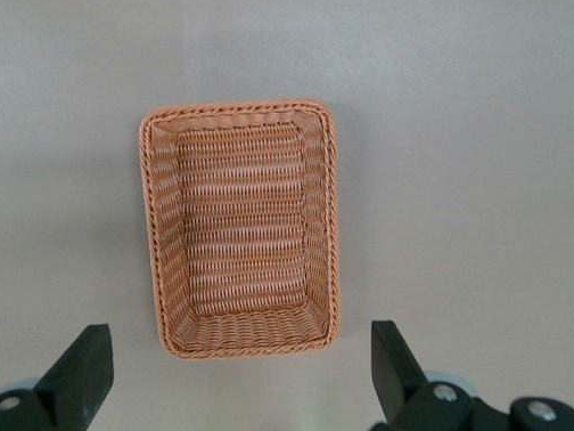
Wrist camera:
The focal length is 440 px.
1. I'm about to grab the basket. How wide is it? Report lengths in cm. Number only.
24.2
2. For this image, determine the depth of the basket. Report lengths in cm. Number only.
61.2
